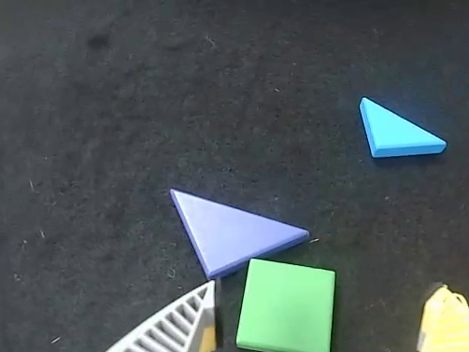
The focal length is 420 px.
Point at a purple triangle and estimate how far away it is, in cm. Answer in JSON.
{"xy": [233, 234], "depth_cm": 18.0}
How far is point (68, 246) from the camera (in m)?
0.19
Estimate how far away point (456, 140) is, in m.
0.21
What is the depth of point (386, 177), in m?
0.20
